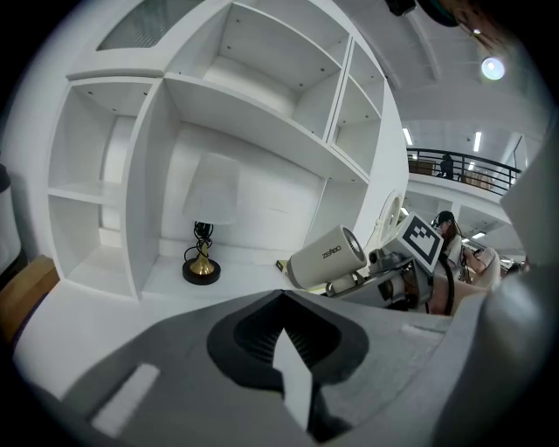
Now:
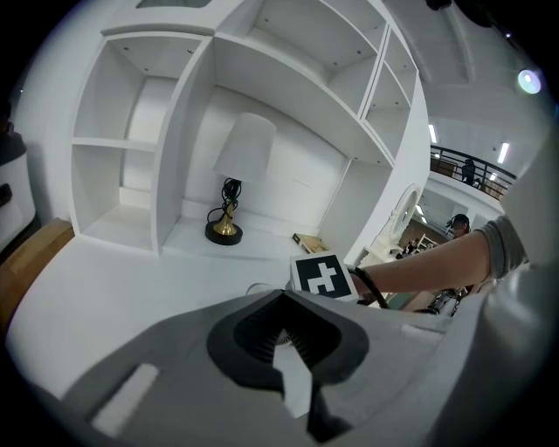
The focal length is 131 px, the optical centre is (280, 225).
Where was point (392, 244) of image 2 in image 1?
hidden
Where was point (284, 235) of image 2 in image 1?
[266, 263]
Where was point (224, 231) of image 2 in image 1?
[201, 271]
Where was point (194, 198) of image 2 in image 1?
[170, 236]
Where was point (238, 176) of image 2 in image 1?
[204, 220]
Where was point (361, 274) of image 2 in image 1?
moved
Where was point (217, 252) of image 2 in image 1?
[196, 293]
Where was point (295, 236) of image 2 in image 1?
[278, 263]
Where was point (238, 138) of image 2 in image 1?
[202, 179]
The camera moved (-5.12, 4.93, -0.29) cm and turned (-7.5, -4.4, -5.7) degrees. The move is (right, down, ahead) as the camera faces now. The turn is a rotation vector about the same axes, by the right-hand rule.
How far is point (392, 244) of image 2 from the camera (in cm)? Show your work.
Same point in image 1: hidden, so can't triangulate
Depth by eye ≈ 122.5 cm
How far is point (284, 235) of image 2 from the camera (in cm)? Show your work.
Same point in image 1: (266, 263)
Lens distortion: small
Corrected for the turn = (266, 263) rotated by (7.5, 4.4, 5.7) degrees = (274, 244)
Shift in x = 274 - 284 = -10 px
Pixels from centre = 274 - 280 = -6 px
Depth = (focal length · move right - pixels from centre · move ahead) / shift = (131 · (-5.12) - (-6) · (-0.29)) / (-10) = (-670.72 - 1.74) / (-10) = -672.46 / (-10) = 67.2 cm
